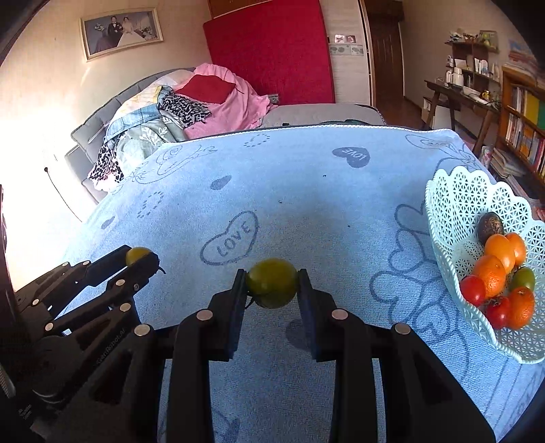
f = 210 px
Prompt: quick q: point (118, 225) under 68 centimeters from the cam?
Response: Yes.

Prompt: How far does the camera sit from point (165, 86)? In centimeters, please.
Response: 126.8 centimeters.

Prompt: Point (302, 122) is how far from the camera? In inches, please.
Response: 57.1 inches.

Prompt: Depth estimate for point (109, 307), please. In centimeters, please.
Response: 9.2 centimeters.

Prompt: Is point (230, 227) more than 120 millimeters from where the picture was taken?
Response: Yes.

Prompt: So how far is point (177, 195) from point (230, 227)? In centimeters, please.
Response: 13.3 centimeters.

